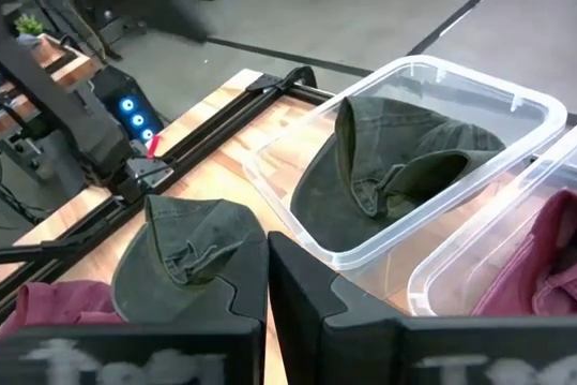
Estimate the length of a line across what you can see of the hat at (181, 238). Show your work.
True span: about 20.4 cm
Endpoints: (114, 299), (224, 201)
Apparent span = sqrt((224 - 114)^2 + (299 - 201)^2) = 147 px
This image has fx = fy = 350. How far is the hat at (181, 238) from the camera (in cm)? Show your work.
Distance = focal length * true span / apparent span = 350 * 20.4 / 147 = 48.6 cm
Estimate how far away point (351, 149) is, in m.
0.414
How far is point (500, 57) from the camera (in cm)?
183.6
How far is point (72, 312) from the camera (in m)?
0.509
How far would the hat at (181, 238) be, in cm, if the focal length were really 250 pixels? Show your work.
Distance = focal length * true span / apparent span = 250 * 20.4 / 147 = 34.7 cm
